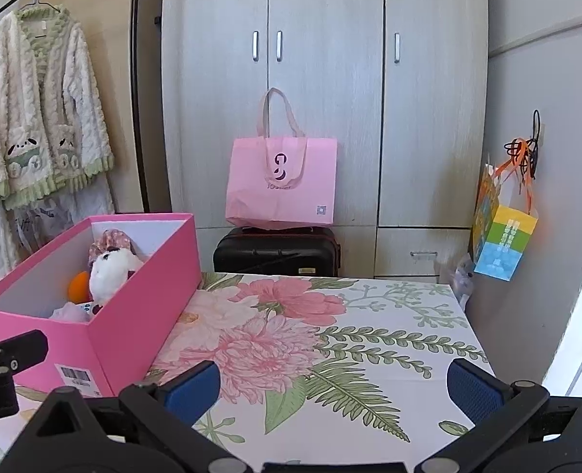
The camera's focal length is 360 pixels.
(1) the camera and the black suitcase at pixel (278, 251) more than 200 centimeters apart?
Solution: No
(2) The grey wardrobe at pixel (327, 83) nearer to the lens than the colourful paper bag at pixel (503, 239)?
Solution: No
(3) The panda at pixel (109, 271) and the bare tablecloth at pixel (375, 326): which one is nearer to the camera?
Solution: panda
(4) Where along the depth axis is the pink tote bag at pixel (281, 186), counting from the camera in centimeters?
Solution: 102.0
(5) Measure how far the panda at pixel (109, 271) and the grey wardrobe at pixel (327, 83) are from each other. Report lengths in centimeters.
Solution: 87.5
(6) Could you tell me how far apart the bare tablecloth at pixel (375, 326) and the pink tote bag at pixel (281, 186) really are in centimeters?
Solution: 65.6
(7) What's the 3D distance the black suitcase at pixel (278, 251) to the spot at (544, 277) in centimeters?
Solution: 68.5
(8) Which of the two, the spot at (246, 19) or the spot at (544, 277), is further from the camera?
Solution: spot at (246, 19)
